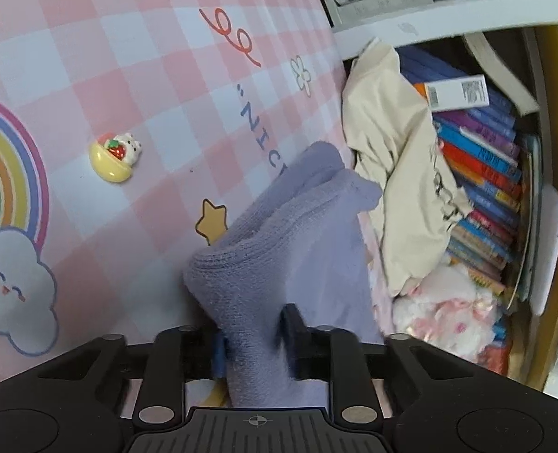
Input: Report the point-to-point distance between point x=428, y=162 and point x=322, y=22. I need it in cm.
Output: around 23.4 centimetres
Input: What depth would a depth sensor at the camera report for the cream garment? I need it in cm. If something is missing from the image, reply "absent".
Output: around 42.1 centimetres
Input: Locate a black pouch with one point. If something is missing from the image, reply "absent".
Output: absent
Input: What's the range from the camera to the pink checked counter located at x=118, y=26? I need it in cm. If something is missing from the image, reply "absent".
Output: around 12.2 centimetres
